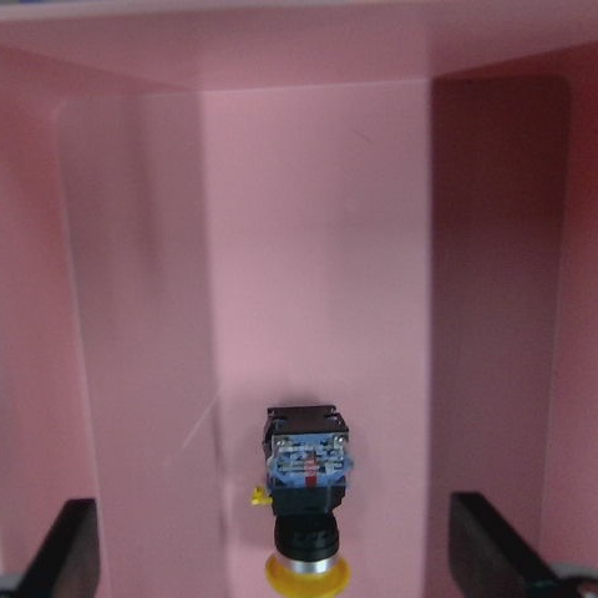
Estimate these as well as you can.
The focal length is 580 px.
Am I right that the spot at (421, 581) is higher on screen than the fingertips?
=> No
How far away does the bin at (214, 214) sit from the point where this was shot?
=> 223 mm
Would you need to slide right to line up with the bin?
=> No
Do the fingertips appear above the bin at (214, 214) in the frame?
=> No
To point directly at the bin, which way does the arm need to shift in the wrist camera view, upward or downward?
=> Up
